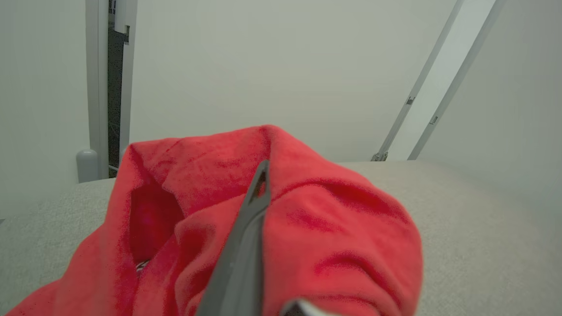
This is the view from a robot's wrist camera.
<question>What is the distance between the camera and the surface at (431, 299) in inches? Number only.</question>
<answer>9.0</answer>
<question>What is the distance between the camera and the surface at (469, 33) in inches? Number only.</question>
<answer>30.7</answer>
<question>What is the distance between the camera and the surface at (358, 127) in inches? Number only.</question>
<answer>39.5</answer>
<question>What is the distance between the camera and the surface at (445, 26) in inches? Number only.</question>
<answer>35.7</answer>
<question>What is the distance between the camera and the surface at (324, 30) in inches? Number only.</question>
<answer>25.8</answer>
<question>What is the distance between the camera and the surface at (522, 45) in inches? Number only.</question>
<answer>25.4</answer>
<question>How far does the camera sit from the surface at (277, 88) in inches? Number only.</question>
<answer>26.5</answer>
